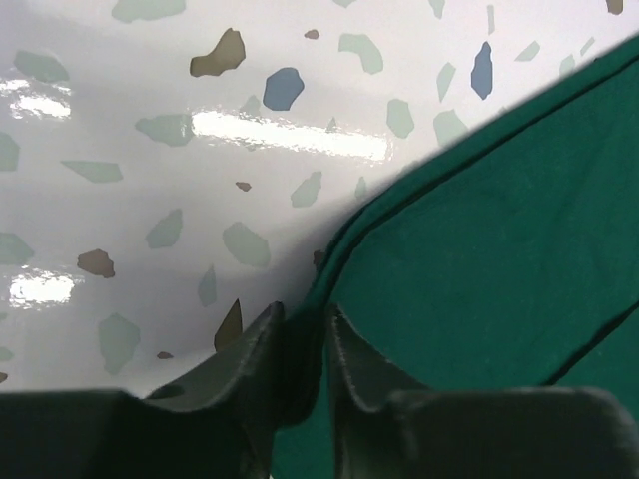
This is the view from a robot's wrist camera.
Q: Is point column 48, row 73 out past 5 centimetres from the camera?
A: Yep.
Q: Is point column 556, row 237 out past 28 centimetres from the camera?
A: Nope.
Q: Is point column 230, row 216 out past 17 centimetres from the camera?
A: Nope.
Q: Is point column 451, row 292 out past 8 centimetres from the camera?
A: Yep.
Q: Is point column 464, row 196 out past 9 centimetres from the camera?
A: Yep.
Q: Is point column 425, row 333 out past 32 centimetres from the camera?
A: Nope.
